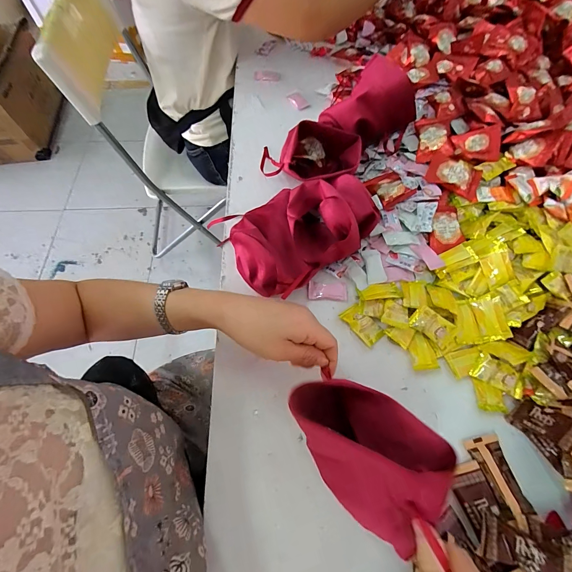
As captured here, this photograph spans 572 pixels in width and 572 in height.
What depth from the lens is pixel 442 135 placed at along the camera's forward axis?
486 mm

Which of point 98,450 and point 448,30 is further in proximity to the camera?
point 448,30

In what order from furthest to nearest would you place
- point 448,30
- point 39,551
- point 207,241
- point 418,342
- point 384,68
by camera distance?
point 207,241 → point 448,30 → point 384,68 → point 418,342 → point 39,551

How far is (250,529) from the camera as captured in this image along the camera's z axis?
0.318 m

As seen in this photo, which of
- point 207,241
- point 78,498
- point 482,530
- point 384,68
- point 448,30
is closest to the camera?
point 78,498

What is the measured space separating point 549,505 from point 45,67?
1.015m

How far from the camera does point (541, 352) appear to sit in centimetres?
35.3

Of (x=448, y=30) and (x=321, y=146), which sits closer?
(x=321, y=146)

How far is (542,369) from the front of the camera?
0.345 metres

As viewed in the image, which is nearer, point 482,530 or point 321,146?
point 482,530

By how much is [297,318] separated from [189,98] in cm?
69.5

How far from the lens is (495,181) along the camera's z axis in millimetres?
488

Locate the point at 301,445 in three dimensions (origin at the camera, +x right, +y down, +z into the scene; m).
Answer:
(0.018, 0.180, 0.347)

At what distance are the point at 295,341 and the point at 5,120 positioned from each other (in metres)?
2.078

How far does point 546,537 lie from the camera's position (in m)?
0.285

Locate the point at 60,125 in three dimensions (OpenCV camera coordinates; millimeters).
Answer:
(-1414, -1005, 1921)

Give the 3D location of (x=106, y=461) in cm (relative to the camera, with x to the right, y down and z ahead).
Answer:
(-13.6, 13.3, 23.2)

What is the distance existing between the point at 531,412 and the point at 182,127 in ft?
2.973

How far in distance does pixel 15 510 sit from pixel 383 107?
57.4 cm

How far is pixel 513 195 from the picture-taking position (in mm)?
461

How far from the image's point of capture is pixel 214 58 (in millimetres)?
641

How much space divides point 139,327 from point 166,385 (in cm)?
23.8

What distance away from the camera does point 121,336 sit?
365mm
